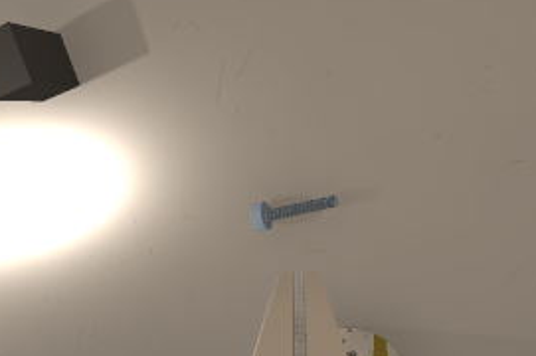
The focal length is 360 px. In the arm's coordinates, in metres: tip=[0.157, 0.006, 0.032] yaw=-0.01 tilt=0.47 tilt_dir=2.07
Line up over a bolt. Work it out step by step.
Bolt: pixel (266, 216)
Spot straight below the gripper: (335, 205)
Gap right in the picture: about -0.044 m
Gap up in the picture: about -0.006 m
Picture right, in the arm's axes = (cos(yaw), sin(yaw)) = (cos(-0.01), sin(-0.01)) = (1.000, -0.010)
Picture up, in the arm's axes = (-sin(yaw), cos(yaw)) = (0.010, 1.000)
Move = gap right * picture right + gap up * picture up = -0.044 * (1.000, -0.010) + (-0.006) * (0.010, 1.000) = (-0.044, -0.006) m
Goal = tip + move = (0.157, 0.006) + (-0.044, -0.006) = (0.113, 0.000) m
Length of the move = sqrt((-0.044)^2 + (-0.006)^2) = 0.044 m
Already lined up (within 0.02 m)? 0.044 >= 0.02, so no
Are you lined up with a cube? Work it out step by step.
Cube: pixel (22, 64)
Spot straight below the gripper: (335, 205)
Gap right in the picture: about -0.192 m
Gap up in the picture: about 0.092 m
Picture right, in the arm's axes = (cos(yaw), sin(yaw)) = (cos(-0.01), sin(-0.01)) = (1.000, -0.010)
Picture up, in the arm's axes = (-sin(yaw), cos(yaw)) = (0.010, 1.000)
Move = gap right * picture right + gap up * picture up = -0.192 * (1.000, -0.010) + 0.092 * (0.010, 1.000) = (-0.191, 0.094) m
Goal = tip + move = (0.157, 0.006) + (-0.191, 0.094) = (-0.034, 0.100) m
Length of the move = sqrt((-0.191)^2 + 0.094^2) = 0.213 m
Lined up (within 0.02 m)? 0.213 >= 0.02, so no
